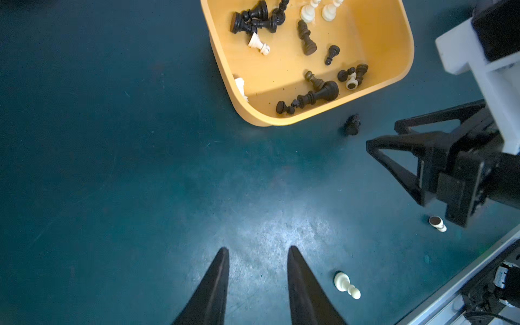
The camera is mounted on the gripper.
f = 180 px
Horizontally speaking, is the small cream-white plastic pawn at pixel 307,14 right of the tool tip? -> yes
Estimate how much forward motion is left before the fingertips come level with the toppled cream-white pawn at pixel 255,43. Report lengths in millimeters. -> 201
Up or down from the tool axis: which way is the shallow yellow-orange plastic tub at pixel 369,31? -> up
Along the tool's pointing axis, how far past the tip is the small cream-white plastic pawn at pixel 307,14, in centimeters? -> 24.5
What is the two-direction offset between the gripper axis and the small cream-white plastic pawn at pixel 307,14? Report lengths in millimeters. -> right 69, then up 141
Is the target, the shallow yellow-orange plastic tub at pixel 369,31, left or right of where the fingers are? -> right
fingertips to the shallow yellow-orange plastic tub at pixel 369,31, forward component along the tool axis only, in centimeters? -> 24.6
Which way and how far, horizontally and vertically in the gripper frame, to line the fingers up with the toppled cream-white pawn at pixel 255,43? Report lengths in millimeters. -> left 3, then up 106
